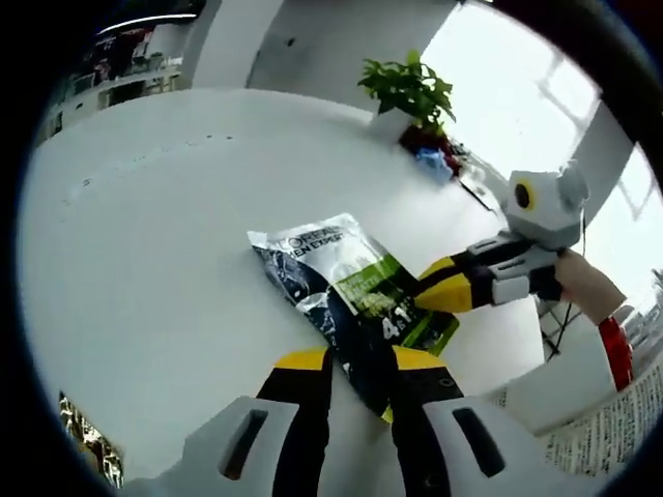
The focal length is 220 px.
Say the depth of the flat foil sachet at (349, 293). Give it in inches. Digits only. 6.3
Point (316, 297) is how far from the camera? Give it in inches. Digits only. 5.7
How far off is point (409, 154) from whoever took this picture? Give it in inches. Digits only. 26.4
depth check: point (506, 390) beyond point (176, 176)? Yes or no? no
